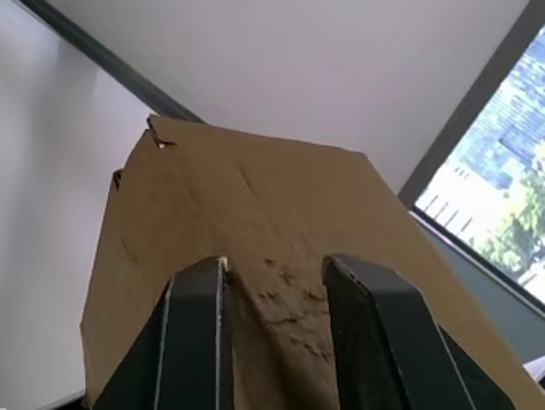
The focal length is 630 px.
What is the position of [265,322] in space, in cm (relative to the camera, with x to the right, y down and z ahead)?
(-0.1, 1.9, 10.4)

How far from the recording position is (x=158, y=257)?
0.126 metres

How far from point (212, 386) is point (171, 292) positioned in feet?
0.068

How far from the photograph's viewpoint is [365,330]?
0.261 ft

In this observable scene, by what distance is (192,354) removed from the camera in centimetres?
7.2

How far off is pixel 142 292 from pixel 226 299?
49mm

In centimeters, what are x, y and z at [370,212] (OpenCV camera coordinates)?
(2.4, 0.2, 15.4)

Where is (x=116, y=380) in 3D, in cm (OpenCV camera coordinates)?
(-1.8, 2.0, 7.0)

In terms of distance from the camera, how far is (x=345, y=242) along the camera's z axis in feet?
0.443

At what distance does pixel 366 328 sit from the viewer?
79 mm

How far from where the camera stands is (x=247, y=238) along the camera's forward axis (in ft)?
0.387

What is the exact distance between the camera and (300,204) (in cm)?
13.8

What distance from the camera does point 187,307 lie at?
81 millimetres

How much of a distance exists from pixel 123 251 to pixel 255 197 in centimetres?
3.3

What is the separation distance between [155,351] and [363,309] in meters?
0.027

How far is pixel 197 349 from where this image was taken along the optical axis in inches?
2.86

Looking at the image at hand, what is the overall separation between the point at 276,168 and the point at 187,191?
29 millimetres
